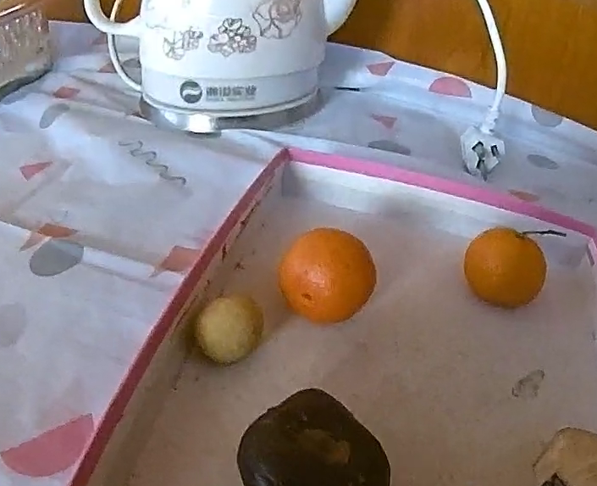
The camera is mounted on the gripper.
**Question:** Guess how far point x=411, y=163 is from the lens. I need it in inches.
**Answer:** 12.9

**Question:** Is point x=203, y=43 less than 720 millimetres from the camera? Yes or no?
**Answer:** yes

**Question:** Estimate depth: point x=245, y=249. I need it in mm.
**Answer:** 255

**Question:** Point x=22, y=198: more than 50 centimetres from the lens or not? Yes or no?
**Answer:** no

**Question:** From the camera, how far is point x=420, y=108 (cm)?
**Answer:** 45.6

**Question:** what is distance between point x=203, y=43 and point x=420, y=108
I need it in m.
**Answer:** 0.207

